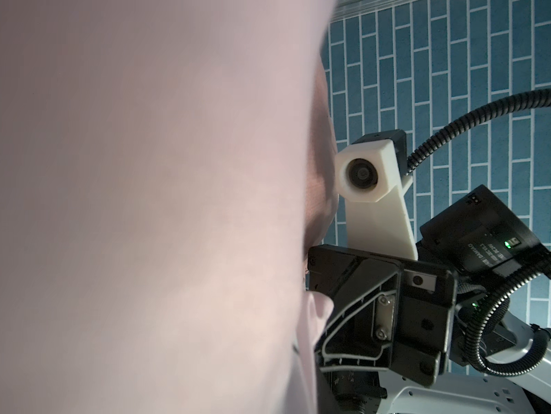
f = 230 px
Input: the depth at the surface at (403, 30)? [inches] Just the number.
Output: 23.6
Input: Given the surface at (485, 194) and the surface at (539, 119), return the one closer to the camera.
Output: surface at (485, 194)
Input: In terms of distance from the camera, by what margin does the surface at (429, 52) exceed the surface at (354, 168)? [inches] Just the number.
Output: 17.6
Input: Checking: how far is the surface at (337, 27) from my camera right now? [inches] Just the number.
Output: 25.7
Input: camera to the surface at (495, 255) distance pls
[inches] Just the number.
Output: 6.5
